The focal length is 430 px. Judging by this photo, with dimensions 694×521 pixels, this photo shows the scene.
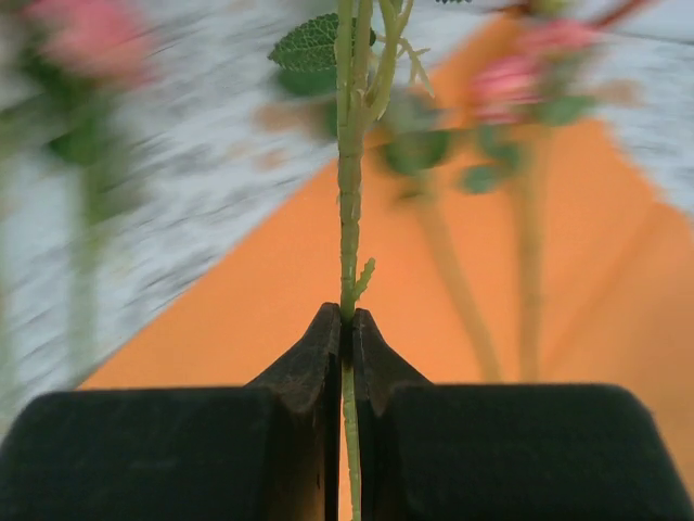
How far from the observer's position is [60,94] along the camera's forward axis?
301mm

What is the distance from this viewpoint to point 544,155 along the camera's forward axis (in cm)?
43.5

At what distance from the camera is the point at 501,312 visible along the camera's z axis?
40.2cm

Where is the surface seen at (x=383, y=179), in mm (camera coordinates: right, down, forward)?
(36, -74, 383)

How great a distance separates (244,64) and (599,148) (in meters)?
0.38

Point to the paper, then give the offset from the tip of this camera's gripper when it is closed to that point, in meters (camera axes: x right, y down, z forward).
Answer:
(259, 314), offset (-0.069, 0.024, 0.195)

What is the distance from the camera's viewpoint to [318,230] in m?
0.36

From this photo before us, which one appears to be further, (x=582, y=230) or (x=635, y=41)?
(x=635, y=41)

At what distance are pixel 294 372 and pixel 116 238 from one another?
0.942 feet

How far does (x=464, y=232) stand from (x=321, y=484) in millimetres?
361

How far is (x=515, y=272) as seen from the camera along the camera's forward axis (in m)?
0.41

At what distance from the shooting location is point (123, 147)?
1.077 feet

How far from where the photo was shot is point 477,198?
408mm

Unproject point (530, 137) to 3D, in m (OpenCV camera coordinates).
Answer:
(0.192, -0.127, 0.432)

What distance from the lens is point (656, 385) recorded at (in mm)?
449

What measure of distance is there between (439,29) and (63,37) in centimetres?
32.5

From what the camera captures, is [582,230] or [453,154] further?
[582,230]

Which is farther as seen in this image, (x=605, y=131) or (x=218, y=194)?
(x=605, y=131)
